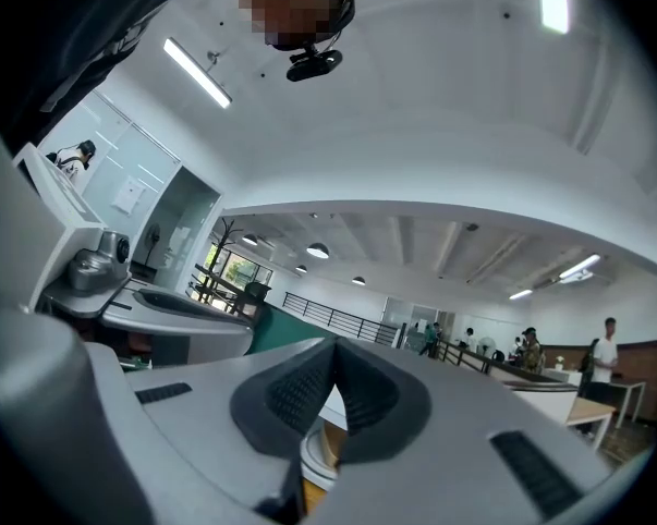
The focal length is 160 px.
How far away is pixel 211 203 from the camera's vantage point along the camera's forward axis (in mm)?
2744

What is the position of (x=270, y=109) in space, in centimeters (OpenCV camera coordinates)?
(-87.9, -226.4, 180.7)

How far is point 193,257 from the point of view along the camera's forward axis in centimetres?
246.8

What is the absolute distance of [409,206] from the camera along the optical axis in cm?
117.7

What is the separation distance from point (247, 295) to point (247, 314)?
0.184 metres

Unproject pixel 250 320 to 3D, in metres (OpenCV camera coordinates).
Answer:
(-0.699, 0.522, 1.346)

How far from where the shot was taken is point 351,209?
1517 mm

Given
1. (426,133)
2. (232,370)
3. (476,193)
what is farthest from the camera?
(426,133)

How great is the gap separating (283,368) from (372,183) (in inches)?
60.76

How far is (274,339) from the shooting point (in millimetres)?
1233

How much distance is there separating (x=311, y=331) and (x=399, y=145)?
1.938 metres

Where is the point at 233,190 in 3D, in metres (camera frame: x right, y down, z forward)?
(-1.887, -1.421, 2.827)

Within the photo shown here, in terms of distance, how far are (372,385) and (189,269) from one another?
3.395m

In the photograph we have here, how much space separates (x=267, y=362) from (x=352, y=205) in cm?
151.1

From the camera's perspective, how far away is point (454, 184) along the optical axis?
996 mm

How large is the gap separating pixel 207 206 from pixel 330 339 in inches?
148.21

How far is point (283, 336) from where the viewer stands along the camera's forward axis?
1222 mm

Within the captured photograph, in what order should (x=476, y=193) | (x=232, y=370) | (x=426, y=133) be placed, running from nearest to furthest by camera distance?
(x=232, y=370), (x=476, y=193), (x=426, y=133)

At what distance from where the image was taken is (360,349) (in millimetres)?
89

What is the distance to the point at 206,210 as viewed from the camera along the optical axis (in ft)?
8.897

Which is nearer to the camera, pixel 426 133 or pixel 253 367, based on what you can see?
pixel 253 367
